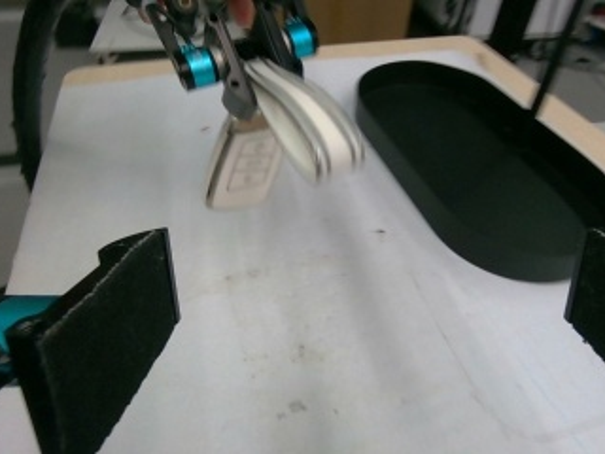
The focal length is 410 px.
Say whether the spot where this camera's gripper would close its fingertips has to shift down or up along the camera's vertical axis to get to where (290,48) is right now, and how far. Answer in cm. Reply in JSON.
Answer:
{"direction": "up", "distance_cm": 8.5}

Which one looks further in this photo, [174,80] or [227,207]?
[174,80]

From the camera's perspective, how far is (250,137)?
0.206 meters

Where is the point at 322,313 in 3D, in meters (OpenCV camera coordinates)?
(0.013, 0.055, 0.263)

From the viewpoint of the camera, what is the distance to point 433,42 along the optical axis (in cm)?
61.0

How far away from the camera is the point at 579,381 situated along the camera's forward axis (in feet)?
0.756

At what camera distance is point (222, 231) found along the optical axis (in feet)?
1.030

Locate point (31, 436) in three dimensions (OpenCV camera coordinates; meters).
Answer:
(-0.135, 0.104, 0.212)

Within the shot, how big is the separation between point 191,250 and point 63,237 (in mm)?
96

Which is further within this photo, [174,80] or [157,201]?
[174,80]

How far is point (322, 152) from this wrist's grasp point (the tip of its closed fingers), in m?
0.039

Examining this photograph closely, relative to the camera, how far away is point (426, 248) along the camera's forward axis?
0.303 m

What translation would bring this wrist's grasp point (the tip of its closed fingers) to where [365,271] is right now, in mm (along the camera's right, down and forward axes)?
(29, 25, 176)

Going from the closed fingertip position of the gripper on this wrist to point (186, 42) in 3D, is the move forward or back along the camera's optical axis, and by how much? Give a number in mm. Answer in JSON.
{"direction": "forward", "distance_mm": 61}

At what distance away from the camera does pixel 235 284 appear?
279 mm

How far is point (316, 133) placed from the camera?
13.7 cm

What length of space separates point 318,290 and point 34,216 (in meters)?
0.226

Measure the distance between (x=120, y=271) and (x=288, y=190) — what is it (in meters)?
0.281

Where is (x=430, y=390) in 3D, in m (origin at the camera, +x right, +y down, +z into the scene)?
(0.072, 0.092, 0.227)

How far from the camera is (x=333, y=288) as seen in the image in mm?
277

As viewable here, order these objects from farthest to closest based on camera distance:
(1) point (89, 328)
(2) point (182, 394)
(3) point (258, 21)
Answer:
(2) point (182, 394) > (3) point (258, 21) > (1) point (89, 328)

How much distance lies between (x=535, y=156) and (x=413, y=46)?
0.978ft

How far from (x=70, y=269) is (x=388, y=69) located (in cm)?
37.3

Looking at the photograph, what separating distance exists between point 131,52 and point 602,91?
2.192 meters

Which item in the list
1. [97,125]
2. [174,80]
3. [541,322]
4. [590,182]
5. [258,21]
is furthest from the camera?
[174,80]

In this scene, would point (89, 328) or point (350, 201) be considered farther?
point (350, 201)

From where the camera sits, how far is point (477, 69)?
0.532 m
